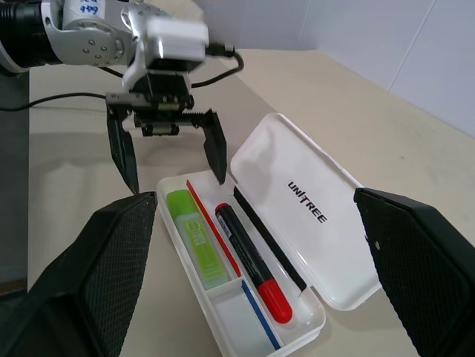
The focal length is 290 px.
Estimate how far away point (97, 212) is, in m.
0.076
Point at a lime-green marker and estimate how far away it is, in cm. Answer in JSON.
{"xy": [182, 206], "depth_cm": 30.0}
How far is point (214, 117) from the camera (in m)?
0.296
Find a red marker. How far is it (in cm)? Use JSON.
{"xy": [269, 290], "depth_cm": 25.1}
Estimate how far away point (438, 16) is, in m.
0.581
